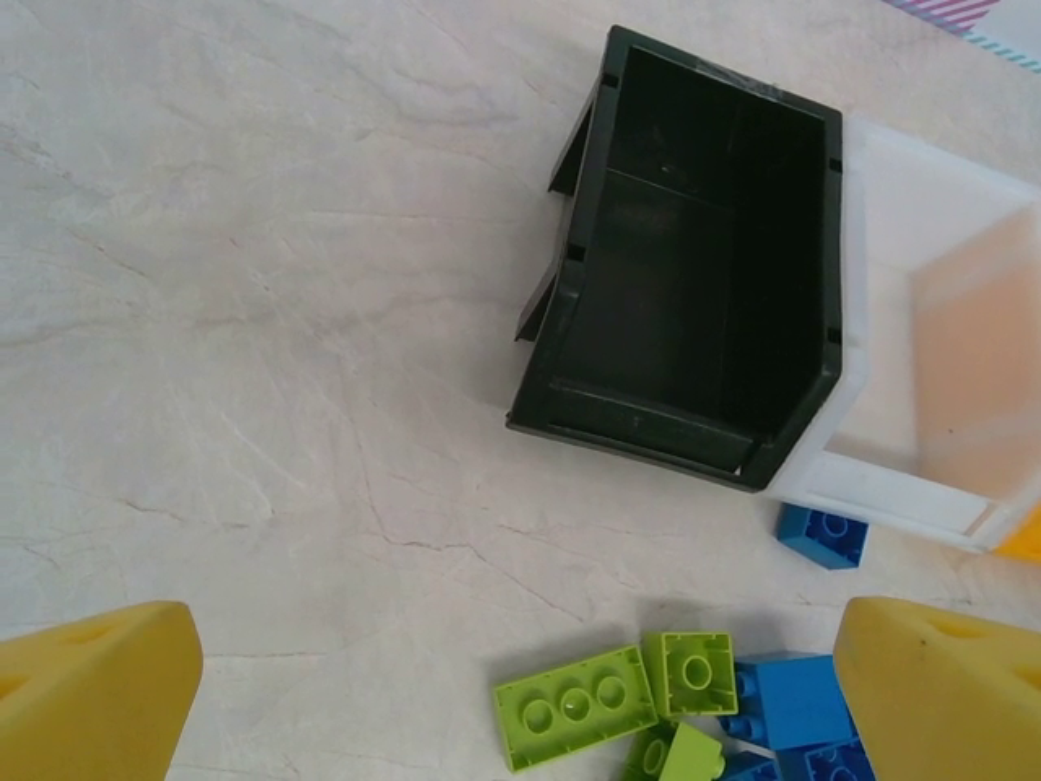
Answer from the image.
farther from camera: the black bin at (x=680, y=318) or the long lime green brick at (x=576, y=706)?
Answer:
The more distant is the black bin.
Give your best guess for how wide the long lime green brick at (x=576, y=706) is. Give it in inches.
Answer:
It's about 1.2 inches across.
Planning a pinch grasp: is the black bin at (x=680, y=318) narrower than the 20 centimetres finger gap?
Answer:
Yes
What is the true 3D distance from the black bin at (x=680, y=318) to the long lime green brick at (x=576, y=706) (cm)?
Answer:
Somewhere around 19.4 centimetres.
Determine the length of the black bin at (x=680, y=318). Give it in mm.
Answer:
About 183 millimetres.
